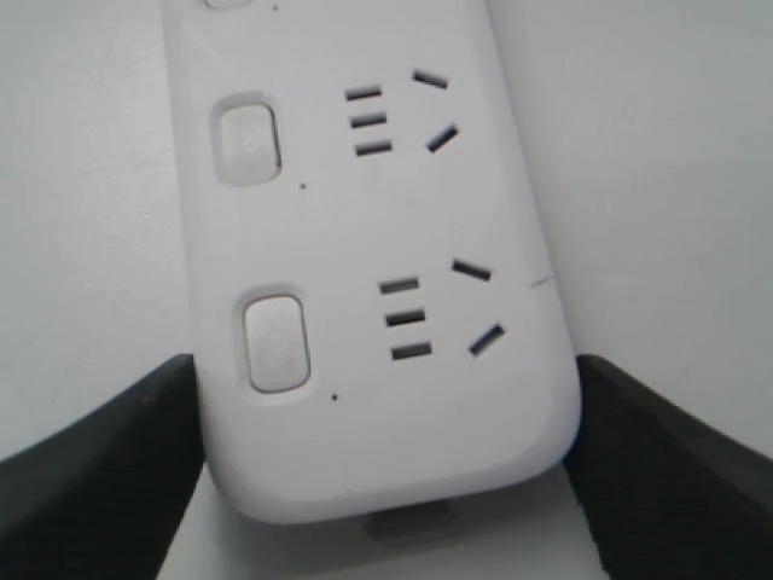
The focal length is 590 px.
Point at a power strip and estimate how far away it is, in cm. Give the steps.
Pixel: (364, 218)
Opposite edges: (187, 268), (539, 222)
Size in the image = √((539 − 187)² + (268 − 222)²) = 355 px
Actual size ≈ 7.6 cm
Depth = focal length × actual size ÷ size in the image = 590 × 7.6 ÷ 355 = 12.6 cm
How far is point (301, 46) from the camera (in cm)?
14.0
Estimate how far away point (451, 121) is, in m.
0.133
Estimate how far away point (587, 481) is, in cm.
11.7
